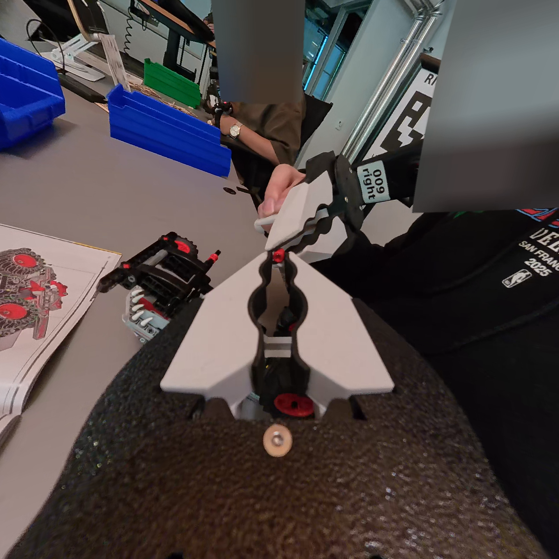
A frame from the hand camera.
Assess if point (139, 151) is at a larger distance from the camera than point (234, 313).
[A] Yes [B] No
A

Assess if point (323, 36) is at a larger distance from the camera than point (192, 238).
[A] Yes [B] No
A

Assess if point (156, 246) is at a larger distance from the camera than point (248, 223).
[A] Yes [B] No
B

How far is point (1, 29) from me, looking through this camera?
[A] 402.4 centimeters [B] 242.3 centimeters [C] 668.3 centimeters
B

